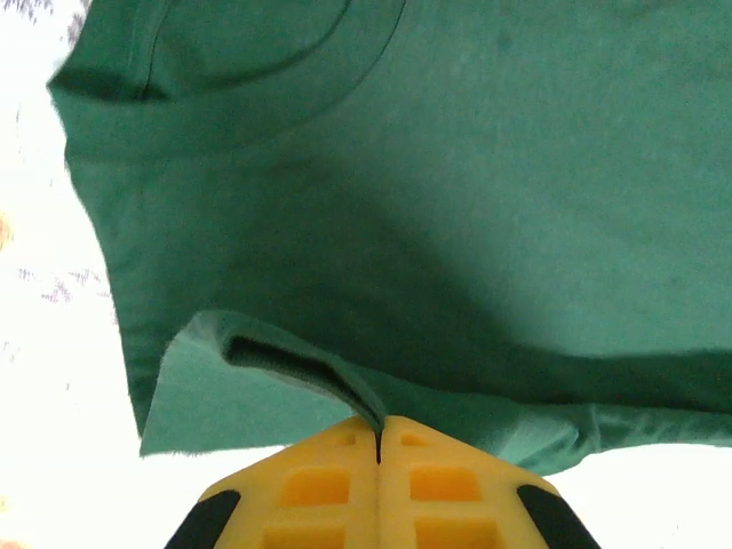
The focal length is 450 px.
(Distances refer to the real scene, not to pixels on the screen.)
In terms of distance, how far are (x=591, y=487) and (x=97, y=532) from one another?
0.317 meters

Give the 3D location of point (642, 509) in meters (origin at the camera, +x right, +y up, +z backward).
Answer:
(0.192, -0.165, -0.311)

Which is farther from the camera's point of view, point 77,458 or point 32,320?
point 77,458

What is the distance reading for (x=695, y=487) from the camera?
0.309 meters

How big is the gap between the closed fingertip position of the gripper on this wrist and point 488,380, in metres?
0.182

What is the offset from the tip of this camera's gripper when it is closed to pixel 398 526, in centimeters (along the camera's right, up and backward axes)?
(0.2, 0.3, 3.9)

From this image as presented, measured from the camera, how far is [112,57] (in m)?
0.185

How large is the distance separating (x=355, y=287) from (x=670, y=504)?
0.281m

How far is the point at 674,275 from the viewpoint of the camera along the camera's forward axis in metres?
0.253

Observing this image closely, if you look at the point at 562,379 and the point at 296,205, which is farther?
the point at 562,379

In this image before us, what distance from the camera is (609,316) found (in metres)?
0.258

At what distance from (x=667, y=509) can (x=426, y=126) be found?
12.50 inches

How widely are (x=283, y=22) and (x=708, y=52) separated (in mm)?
204

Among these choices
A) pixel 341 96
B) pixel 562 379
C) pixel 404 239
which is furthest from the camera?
pixel 562 379

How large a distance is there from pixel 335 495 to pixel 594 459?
0.280 metres

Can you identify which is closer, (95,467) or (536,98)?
(536,98)

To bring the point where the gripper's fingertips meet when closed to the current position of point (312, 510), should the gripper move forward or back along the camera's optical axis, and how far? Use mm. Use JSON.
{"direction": "back", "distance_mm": 35}

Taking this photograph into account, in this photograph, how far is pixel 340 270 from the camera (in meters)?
0.234

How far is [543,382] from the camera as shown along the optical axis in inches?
10.40

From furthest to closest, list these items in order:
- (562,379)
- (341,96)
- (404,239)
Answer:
(562,379), (404,239), (341,96)

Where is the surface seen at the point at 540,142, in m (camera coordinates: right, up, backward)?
(0.085, 0.066, -0.222)

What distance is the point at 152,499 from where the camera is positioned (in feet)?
0.864

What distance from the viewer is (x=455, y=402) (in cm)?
24.4

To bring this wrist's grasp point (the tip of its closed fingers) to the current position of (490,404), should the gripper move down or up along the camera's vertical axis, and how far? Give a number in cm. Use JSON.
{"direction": "down", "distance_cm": 3.8}

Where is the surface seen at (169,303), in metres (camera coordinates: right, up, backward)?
(-0.103, -0.015, -0.227)

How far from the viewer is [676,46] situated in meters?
0.215
